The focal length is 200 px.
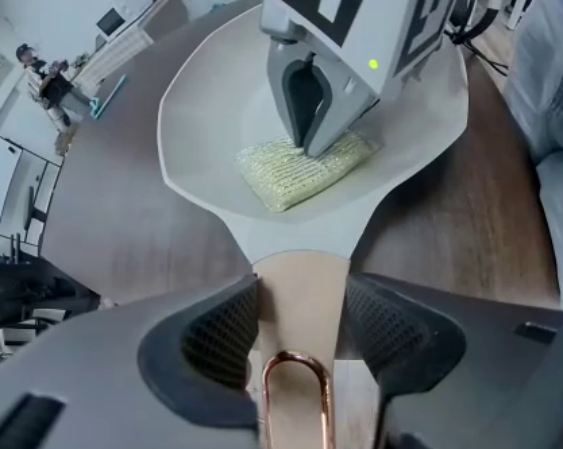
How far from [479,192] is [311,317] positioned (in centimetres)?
20.7

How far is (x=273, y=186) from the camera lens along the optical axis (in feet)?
0.574

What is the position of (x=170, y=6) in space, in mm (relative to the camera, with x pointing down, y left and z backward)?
(-2111, 1222, -1216)

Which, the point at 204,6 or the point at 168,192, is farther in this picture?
the point at 204,6

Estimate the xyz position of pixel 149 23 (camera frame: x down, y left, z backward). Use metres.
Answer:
(-1.623, 1.212, -1.069)

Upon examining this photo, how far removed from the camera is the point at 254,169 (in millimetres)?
183

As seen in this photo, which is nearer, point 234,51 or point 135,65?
point 234,51

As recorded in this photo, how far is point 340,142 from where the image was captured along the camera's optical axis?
18.8cm

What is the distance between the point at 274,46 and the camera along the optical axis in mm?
118

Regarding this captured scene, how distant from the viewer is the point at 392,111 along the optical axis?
177 mm

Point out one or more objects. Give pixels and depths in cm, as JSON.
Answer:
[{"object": "handle", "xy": [300, 291], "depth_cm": 10.4}]

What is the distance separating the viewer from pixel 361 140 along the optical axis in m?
0.185

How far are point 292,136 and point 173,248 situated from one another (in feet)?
0.723

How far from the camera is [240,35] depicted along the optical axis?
8.35 inches

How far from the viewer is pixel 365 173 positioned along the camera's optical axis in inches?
6.79

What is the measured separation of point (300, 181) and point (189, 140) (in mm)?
133

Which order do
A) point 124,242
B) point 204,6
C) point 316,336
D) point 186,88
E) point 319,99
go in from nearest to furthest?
point 316,336 → point 319,99 → point 186,88 → point 124,242 → point 204,6

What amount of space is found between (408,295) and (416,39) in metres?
0.097
